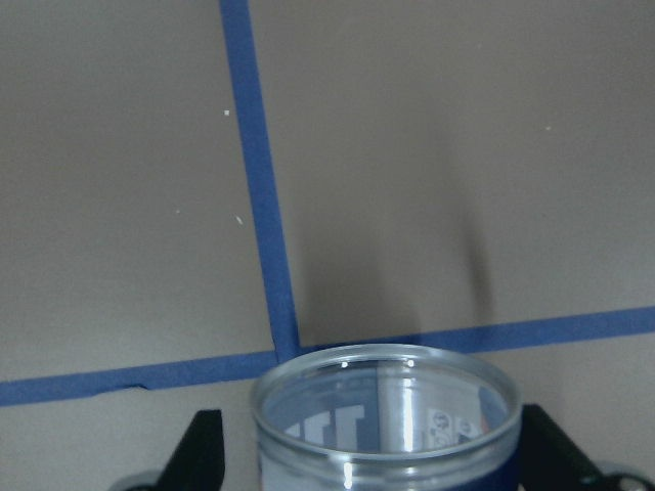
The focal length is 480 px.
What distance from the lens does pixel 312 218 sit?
169 millimetres

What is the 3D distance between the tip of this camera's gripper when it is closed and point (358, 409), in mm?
6

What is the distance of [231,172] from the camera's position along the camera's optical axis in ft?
0.55

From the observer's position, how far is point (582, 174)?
164 mm

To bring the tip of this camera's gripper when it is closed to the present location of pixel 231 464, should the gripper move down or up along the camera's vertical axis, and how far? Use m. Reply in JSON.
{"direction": "down", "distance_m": 0.025}

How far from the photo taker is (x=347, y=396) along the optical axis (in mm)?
166

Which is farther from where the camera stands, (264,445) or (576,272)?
(576,272)

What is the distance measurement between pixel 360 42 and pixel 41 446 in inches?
7.57

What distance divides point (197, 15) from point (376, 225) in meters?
0.10

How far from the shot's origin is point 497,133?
164mm

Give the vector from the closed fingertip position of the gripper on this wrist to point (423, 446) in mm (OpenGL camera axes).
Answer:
(20, -11, -3)

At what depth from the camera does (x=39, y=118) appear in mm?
170

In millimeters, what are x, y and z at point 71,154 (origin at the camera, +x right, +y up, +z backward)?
(-93, 33, -171)

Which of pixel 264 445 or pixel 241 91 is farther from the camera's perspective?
pixel 241 91

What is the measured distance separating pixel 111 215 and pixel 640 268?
189mm

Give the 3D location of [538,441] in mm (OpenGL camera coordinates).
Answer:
(56, -52, -127)

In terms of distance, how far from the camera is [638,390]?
0.560 ft

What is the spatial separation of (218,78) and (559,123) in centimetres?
11.9

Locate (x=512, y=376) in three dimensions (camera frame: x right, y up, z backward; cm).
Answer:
(6.6, -4.7, -17.2)

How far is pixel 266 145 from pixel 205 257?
0.05m

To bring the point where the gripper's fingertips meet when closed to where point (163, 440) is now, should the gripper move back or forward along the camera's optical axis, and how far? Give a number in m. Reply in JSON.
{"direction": "forward", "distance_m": 0.020}

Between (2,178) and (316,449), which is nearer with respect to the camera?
(316,449)

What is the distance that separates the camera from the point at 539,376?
0.565 ft

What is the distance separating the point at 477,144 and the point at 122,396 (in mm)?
159

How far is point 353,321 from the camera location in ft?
0.57
